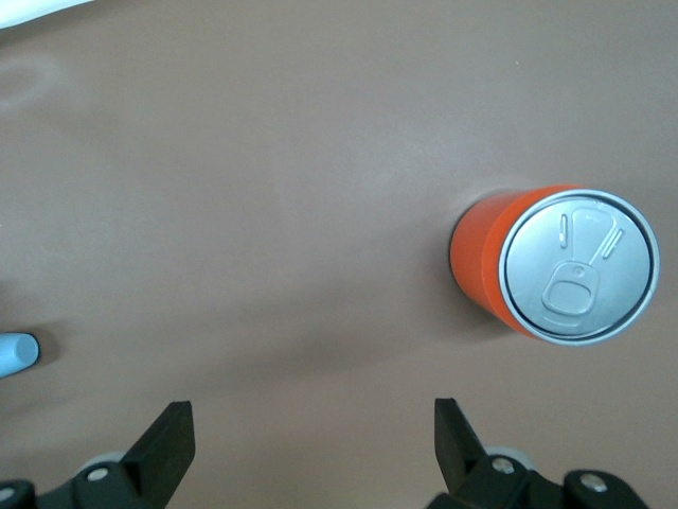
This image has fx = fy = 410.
Pixel 188,244 lies at roughly 25.6 inches from the camera.
The z-distance from the camera to pixel 113,240 is 25.8 inches.
The distance between the lens and pixel 269,279 is 25.5 inches.
